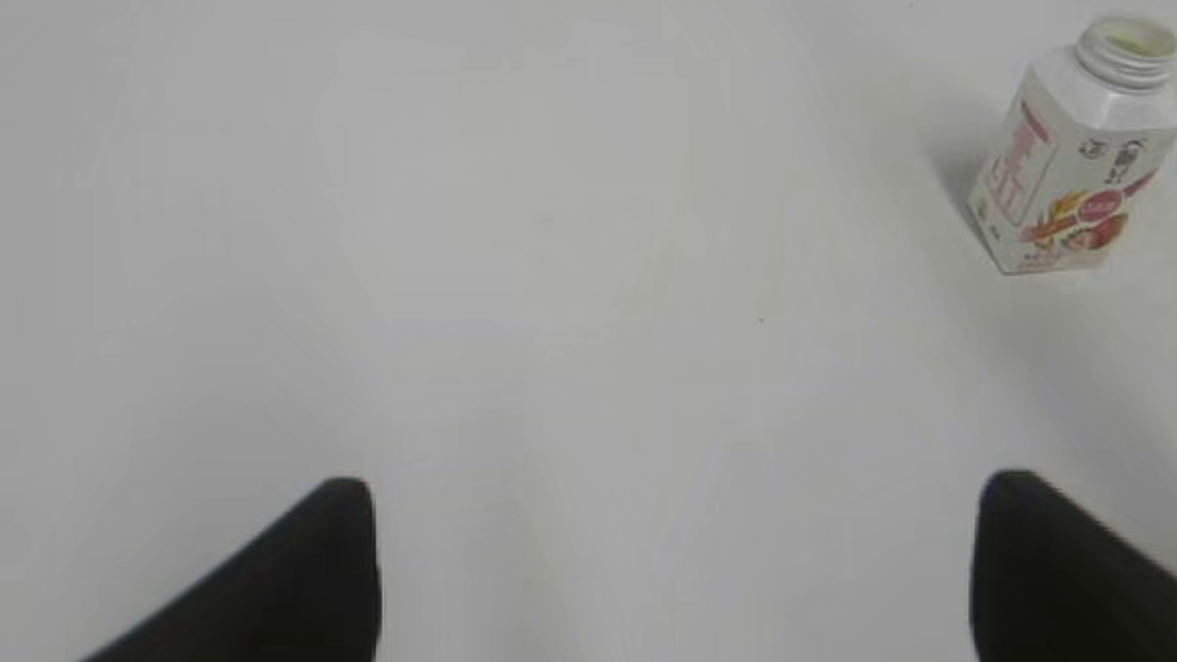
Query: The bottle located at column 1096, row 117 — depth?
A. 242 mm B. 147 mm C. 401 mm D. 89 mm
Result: C
